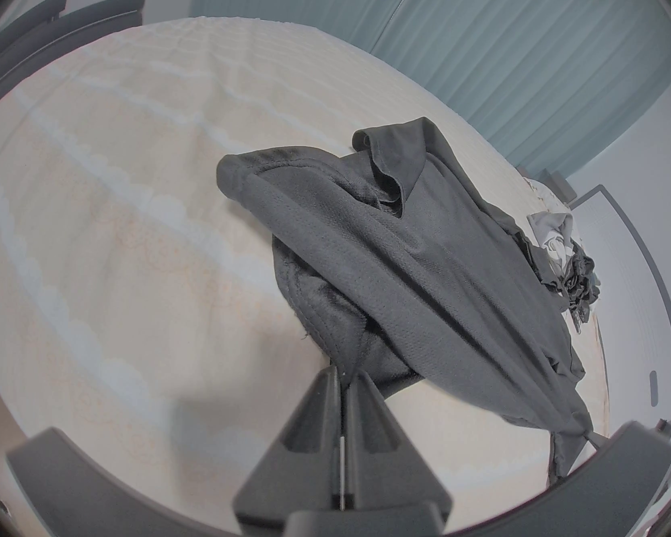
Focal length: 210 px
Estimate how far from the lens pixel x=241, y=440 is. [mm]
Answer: 68 mm.
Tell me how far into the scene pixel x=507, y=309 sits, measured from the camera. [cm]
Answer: 15.6 cm.
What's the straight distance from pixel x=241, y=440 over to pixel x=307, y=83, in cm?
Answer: 37.4 cm.
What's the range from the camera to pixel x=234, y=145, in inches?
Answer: 5.2 in.
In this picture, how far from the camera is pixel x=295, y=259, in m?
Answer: 0.106 m.
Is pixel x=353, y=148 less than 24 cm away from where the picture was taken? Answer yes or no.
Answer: Yes.
